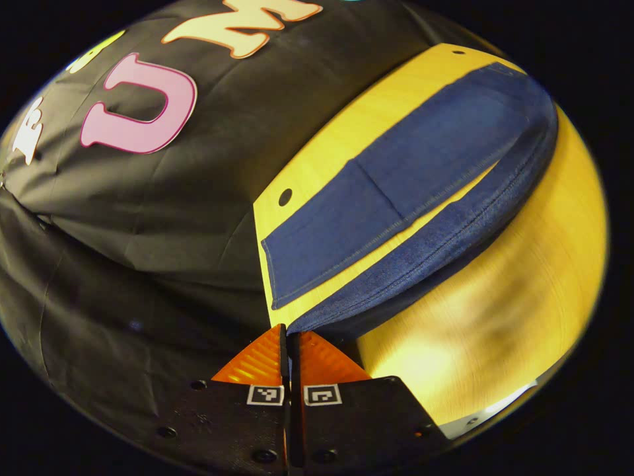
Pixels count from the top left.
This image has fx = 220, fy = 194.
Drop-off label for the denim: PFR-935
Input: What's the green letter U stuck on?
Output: The U is pink, on black fabric.
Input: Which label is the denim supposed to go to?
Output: The denim should go to PFR-935.
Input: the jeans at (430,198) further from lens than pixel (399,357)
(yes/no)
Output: Yes.
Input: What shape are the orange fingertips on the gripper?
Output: They're roughly triangular, tapering to a point where they meet.
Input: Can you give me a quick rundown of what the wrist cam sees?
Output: A folded piece of dark blue denim lies on a yellow surface, with the gripper's orange fingers closed near its lower end. To the left is black fabric with colourful letters on it, including a pink U. The view is a round fisheye image with dark corners.
